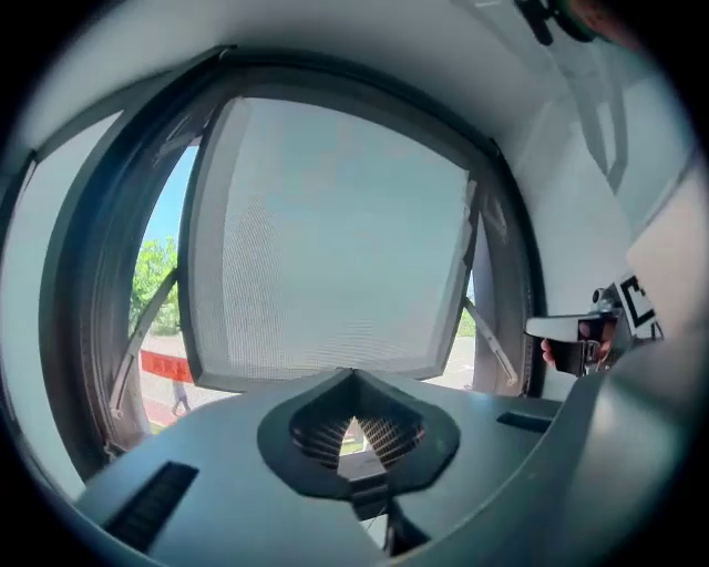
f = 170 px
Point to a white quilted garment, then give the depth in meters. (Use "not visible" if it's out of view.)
not visible
At which pixel can you see a screen, and how far away, in meters? (Use "not visible" if it's out of view.)
(334, 233), 0.39 m
